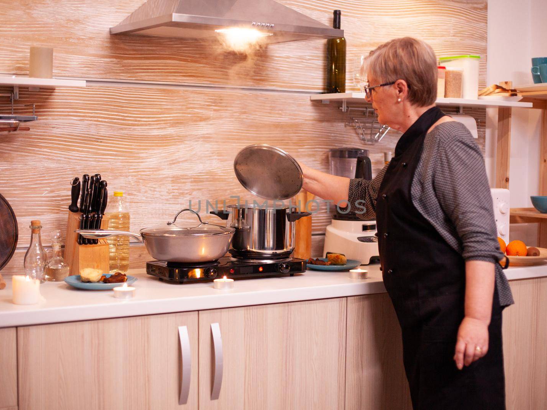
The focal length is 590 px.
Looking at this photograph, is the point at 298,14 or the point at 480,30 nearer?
the point at 298,14

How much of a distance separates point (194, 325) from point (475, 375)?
2.61ft

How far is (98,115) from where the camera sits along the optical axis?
2087mm

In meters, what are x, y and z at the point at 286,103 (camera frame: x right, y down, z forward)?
(0.05, -0.41, 2.41)

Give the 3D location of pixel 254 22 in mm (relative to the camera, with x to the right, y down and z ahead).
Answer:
(-59, -569, 1849)

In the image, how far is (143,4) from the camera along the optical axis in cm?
209

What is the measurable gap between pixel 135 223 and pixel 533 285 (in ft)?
5.02

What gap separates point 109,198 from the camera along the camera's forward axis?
6.84 feet

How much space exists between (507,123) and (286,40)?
50.0 inches

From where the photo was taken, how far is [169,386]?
1682 millimetres

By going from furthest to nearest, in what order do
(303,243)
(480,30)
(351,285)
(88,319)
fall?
(480,30), (303,243), (351,285), (88,319)

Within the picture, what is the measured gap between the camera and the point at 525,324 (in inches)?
88.8

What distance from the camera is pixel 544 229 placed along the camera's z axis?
297 cm

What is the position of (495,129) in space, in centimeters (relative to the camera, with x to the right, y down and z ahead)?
(108, -37, 288)

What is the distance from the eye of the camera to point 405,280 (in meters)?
1.70

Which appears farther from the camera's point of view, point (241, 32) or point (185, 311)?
point (241, 32)

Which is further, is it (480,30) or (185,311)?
(480,30)

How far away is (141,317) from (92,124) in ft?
2.58

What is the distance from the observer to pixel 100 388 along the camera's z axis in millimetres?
1600

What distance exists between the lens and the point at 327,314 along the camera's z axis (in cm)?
189

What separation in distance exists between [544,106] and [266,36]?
1.60m

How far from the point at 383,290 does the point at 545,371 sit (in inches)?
34.5

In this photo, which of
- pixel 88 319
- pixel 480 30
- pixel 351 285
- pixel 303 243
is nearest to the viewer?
pixel 88 319
